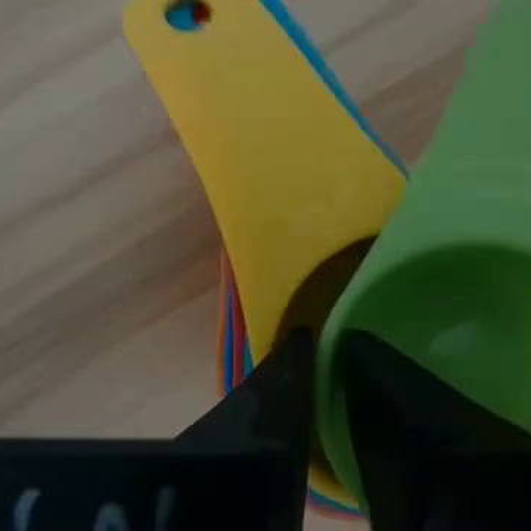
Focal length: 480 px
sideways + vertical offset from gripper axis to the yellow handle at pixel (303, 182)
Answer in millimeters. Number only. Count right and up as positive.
-8, 38
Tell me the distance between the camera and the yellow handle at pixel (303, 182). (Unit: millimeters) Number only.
103
